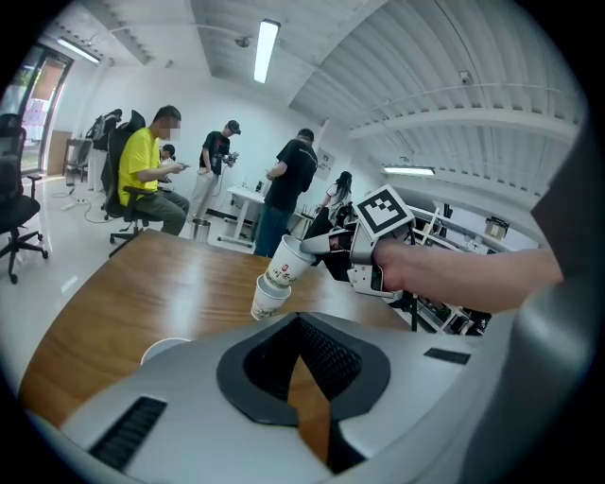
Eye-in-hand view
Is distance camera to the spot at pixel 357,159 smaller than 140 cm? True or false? False
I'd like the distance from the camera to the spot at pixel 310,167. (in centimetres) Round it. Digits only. 121
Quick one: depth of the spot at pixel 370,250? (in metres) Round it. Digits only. 0.18
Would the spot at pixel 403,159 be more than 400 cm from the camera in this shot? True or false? False
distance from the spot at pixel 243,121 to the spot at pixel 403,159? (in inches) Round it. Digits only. 123
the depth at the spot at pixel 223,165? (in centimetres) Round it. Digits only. 240
